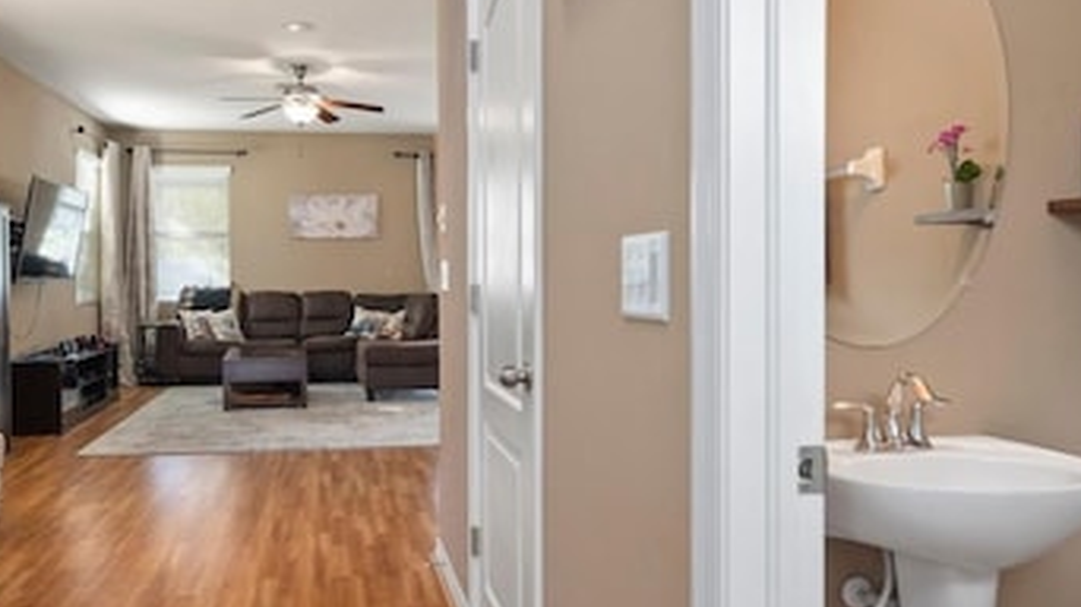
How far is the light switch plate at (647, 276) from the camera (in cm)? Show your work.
Endpoints: (645, 232), (644, 321)
Real size ≈ 12.1 cm
Apparent size = √((645 - 644)² + (321 - 232)²) = 89 px
Focal length ≈ 810 px
Distance = focal length × real size / apparent size = 810 × 12.1 / 89 = 110.1 cm
